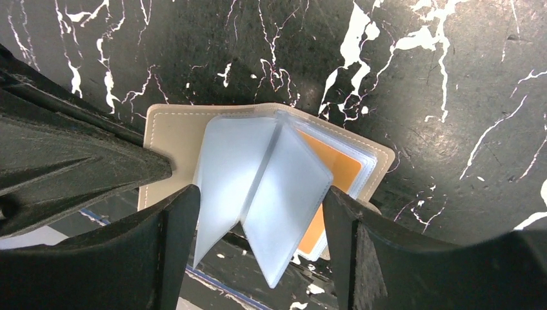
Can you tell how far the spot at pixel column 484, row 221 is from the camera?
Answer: Depth: 0.175 meters.
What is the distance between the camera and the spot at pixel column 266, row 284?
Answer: Depth: 0.270 meters.
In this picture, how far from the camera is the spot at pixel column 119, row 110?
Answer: Looks like 0.225 meters.
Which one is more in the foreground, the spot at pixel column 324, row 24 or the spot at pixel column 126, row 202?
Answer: I'd say the spot at pixel column 324, row 24.
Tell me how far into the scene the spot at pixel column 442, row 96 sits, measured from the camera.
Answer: The camera is 0.151 meters from the spot at pixel column 442, row 96.
